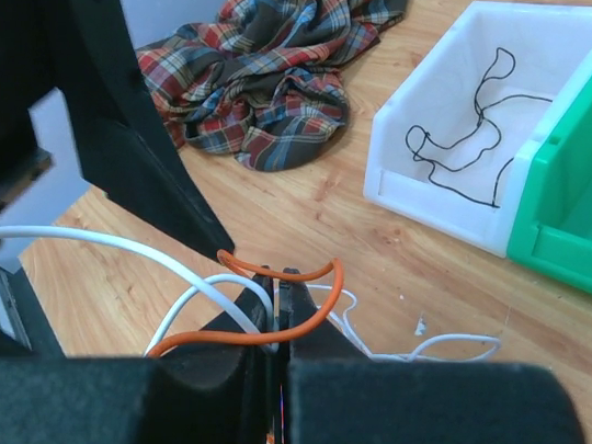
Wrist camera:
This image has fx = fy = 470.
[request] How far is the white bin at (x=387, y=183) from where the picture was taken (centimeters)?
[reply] Approximately 35.9 centimeters
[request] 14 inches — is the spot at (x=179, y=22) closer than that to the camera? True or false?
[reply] False
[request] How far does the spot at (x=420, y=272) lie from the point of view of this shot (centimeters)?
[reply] Approximately 35.0 centimeters
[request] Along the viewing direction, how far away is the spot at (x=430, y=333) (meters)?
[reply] Approximately 0.320 meters
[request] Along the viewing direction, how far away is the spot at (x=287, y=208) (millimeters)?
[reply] Approximately 449 millimeters
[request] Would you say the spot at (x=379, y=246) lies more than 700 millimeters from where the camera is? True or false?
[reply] False
